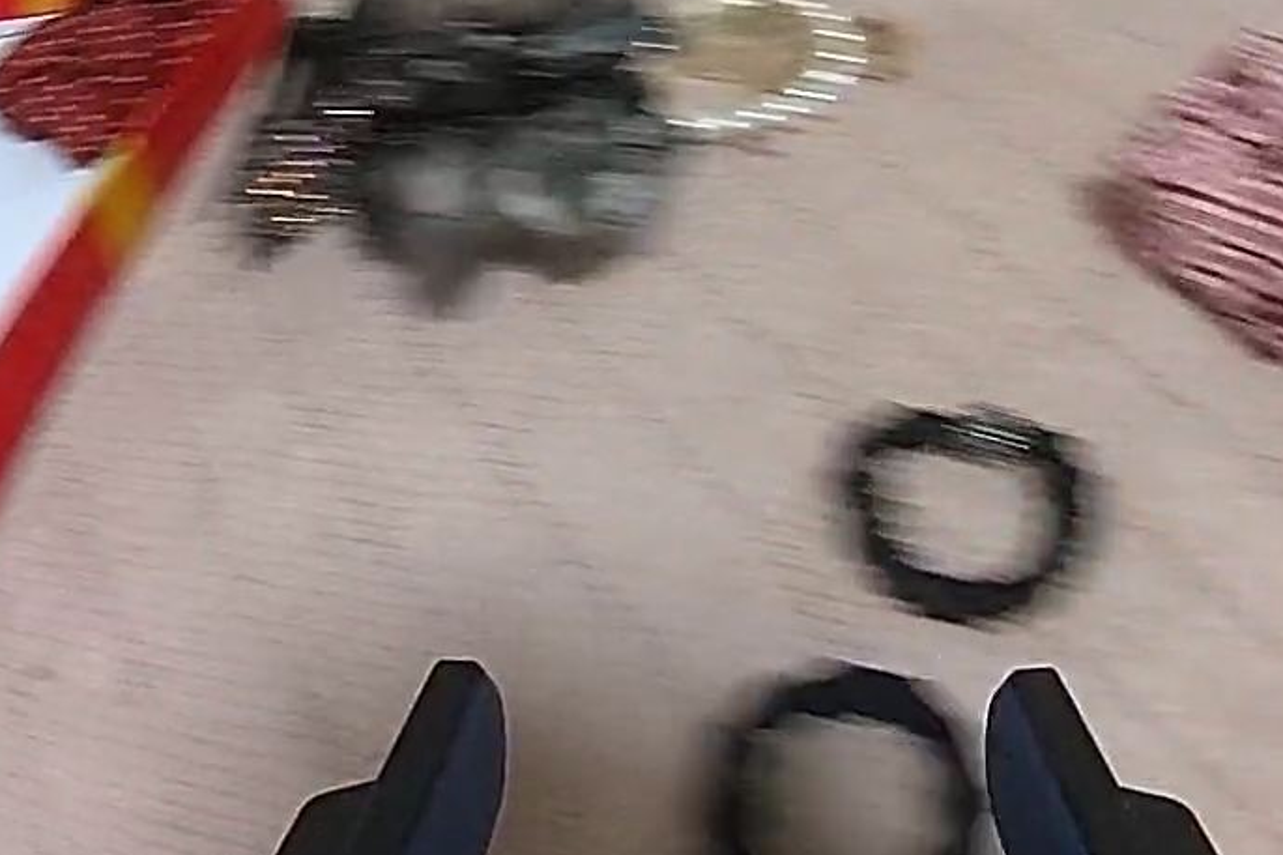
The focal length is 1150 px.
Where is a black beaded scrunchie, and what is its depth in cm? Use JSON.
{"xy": [911, 431], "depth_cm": 26.0}
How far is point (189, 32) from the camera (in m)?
0.353
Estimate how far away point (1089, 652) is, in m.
0.223
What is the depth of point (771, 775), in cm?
21.0
